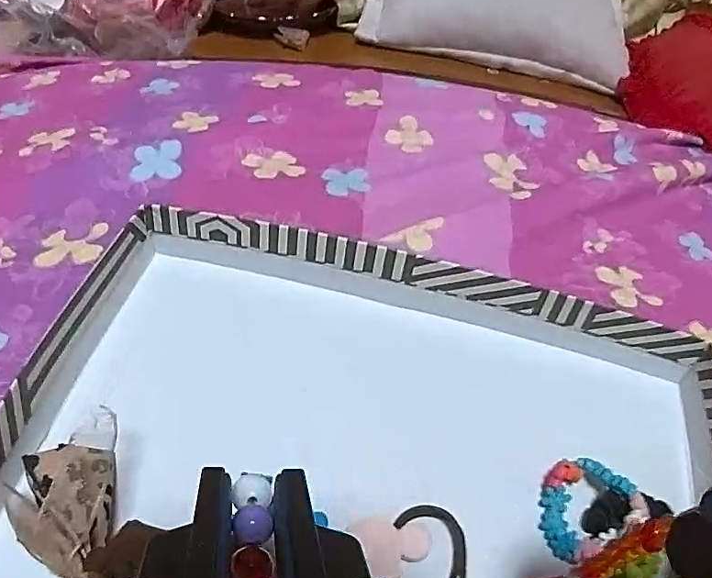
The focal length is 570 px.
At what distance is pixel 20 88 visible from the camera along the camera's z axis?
49.2 cm

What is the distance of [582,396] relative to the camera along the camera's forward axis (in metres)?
0.279

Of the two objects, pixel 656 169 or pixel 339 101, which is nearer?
pixel 656 169

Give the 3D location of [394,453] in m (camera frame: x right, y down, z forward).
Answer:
(0.019, 0.072, 0.242)

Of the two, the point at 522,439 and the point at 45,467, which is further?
the point at 522,439

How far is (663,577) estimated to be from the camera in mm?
191

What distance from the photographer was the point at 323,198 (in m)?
0.380

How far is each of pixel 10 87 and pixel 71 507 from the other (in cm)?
50.9

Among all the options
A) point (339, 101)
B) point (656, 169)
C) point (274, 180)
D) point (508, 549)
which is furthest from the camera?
point (339, 101)

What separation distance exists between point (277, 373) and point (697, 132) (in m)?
0.615

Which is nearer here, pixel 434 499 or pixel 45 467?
pixel 45 467

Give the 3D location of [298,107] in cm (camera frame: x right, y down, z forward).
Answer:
(-4.5, -15.9, 47.7)

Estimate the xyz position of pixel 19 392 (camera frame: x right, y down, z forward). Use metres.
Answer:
(-0.137, 0.041, 0.200)

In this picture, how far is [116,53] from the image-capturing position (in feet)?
1.977

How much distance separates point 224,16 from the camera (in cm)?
69.0

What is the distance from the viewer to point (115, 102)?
0.468 meters

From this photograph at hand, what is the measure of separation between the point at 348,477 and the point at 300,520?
142 millimetres

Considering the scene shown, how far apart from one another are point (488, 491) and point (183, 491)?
0.434ft

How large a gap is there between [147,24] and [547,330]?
57.0cm

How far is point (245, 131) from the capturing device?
43.8 cm

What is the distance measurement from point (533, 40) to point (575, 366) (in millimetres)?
579

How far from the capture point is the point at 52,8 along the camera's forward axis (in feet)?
1.999

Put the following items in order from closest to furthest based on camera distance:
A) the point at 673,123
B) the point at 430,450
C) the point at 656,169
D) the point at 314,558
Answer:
the point at 314,558, the point at 430,450, the point at 656,169, the point at 673,123
